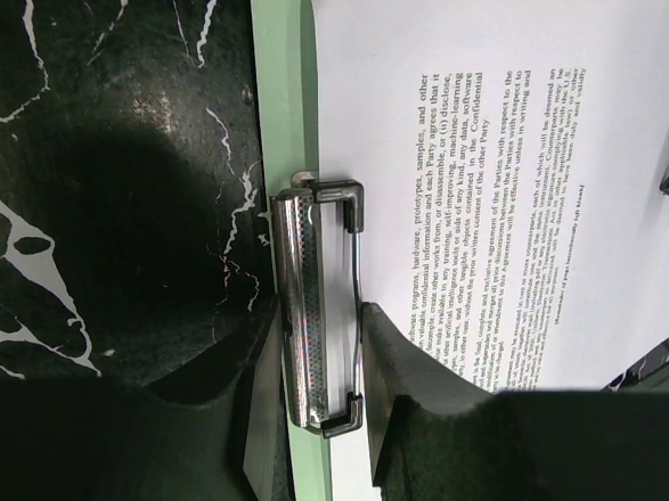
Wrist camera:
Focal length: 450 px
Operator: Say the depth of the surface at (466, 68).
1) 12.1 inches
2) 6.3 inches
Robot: 2
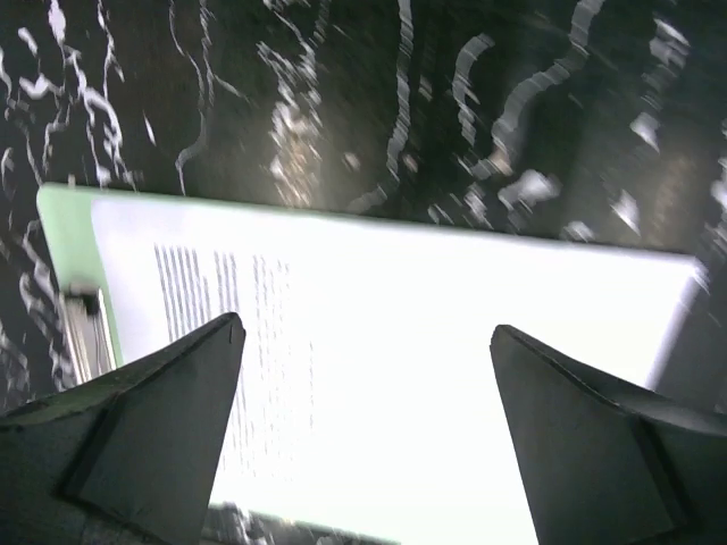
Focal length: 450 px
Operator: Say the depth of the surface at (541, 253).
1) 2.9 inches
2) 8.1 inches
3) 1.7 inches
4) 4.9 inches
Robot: 2
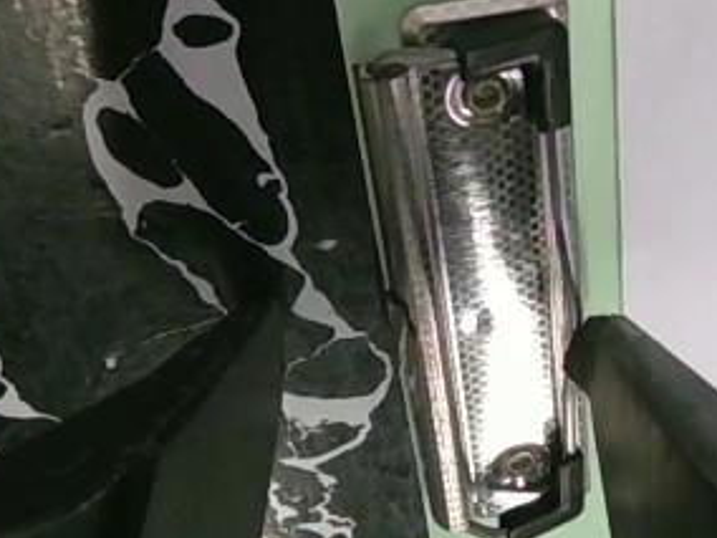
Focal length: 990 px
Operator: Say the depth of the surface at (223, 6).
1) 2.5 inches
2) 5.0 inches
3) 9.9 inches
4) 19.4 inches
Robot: 2
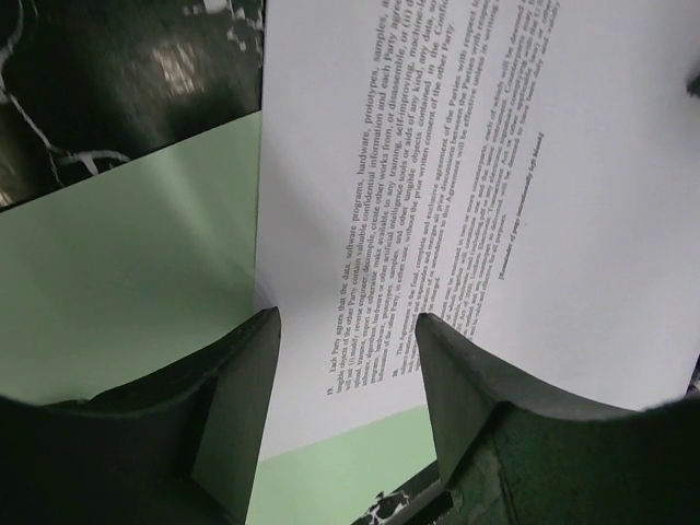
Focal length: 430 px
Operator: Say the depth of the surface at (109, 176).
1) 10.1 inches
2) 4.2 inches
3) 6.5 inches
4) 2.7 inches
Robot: 2
